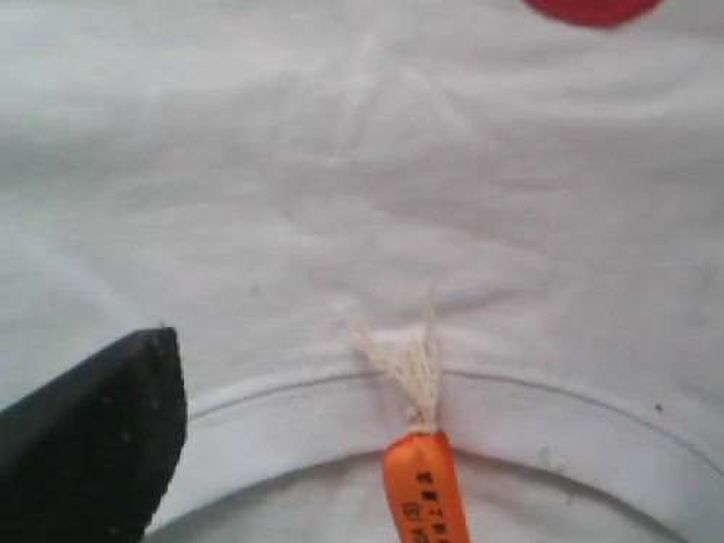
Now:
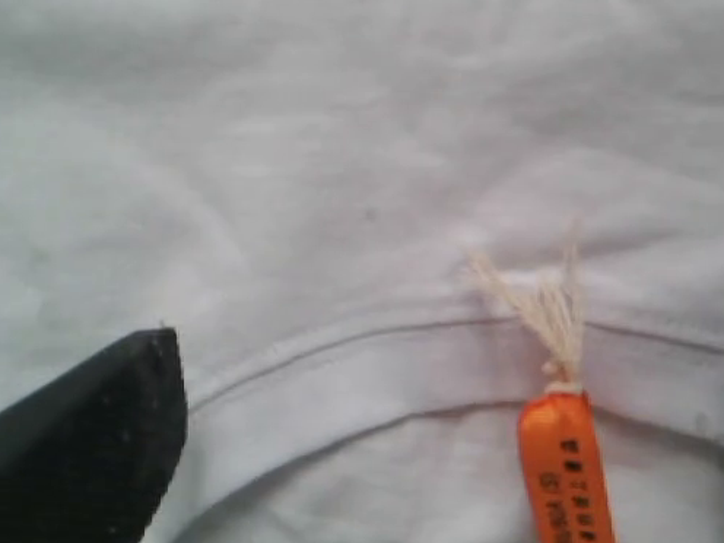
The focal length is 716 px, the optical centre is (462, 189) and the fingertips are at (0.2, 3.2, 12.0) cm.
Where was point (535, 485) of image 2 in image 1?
[400, 514]
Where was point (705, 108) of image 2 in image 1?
[528, 192]
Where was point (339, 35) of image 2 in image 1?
[220, 142]
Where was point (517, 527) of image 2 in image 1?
out of view
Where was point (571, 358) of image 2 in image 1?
[428, 402]
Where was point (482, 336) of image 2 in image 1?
[357, 389]
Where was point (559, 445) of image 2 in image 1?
[416, 477]
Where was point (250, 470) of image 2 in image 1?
[162, 517]
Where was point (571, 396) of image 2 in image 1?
[426, 434]
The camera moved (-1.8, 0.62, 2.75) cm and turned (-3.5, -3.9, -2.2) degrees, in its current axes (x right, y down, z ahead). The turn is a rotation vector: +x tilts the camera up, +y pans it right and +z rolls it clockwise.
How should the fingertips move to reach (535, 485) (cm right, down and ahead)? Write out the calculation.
Same point in image 1: (400, 514)
Lens distortion: small
Without the rotation = (400, 514) rotated by (3.5, 3.9, 2.2) degrees = (439, 460)
Parallax in x = 439 - 535 = -96 px
Pixels from centre = 439 - 462 = -23 px
Depth = (focal length * move right - pixels from centre * move ahead) / parallax = (716 * (-1.8) - (-23) * 2.75) / (-96) = (-1288.8 - (-63.25)) / (-96) = -1225.55 / (-96) = 12.8 cm
Right of the camera = (x - centre x) * depth / focal length = (535 - 462) * 12.8 / 716 = 1.3 cm
Down from the camera = (y - centre y) * depth / focal length = (485 - 189) * 12.8 / 716 = 5.3 cm
Offset = (right, down, depth) - fingertips = (1.3, 5.3, 12.8) - (0.2, 3.2, 12.0) = (1.1, 2.1, 0.8) cm
Would closing now pinch that exact spot? no
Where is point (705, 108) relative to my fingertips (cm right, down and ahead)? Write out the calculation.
Same point in image 1: (528, 192)
Lens distortion: small
Without the rotation = (528, 192) rotated by (3.5, 3.9, 2.2) degrees = (578, 152)
Parallax in x = 578 - 705 = -127 px
Pixels from centre = 578 - 462 = 116 px
Depth = (focal length * move right - pixels from centre * move ahead) / parallax = (716 * (-1.8) - 116 * 2.75) / (-127) = (-1288.8 - 319) / (-127) = -1607.8 / (-127) = 12.7 cm
Right of the camera = (x - centre x) * depth / focal length = (705 - 462) * 12.7 / 716 = 4.3 cm
Down from the camera = (y - centre y) * depth / focal length = (108 - 189) * 12.7 / 716 = -1.4 cm
Offset = (right, down, depth) - fingertips = (4.3, -1.4, 12.7) - (0.2, 3.2, 12.0) = (4.1, -4.6, 0.7) cm
Would closing now pinch that exact spot? no
